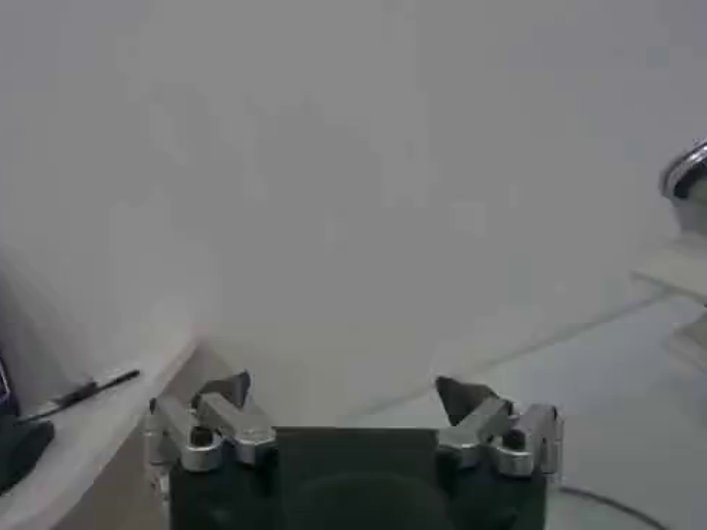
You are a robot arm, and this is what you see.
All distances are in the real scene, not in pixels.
Query: What's the as-the-crow-flies distance from the spot at (174, 248) to the spot at (111, 386)?
Result: 19.3 cm
Query: Find the distance between the spot at (95, 195) and the camera.
Result: 61.3 cm
Query: Need the farther of the spot at (372, 225) and the spot at (658, 255) from the camera.
Result: The spot at (372, 225)
Query: How far away does the spot at (648, 369) sit from the point where this was shot?
Result: 52.2 cm
Query: What distance separates the spot at (599, 308) from the camera?
Result: 63.9 cm
Query: What's the camera's distance to the spot at (174, 248)?
Result: 63.0 cm
Query: How far apart are the spot at (372, 225) and the spot at (599, 308) in real space, point to point?
Result: 31.6 cm
Query: The spot at (111, 386) — depth?
Result: 55.4 cm
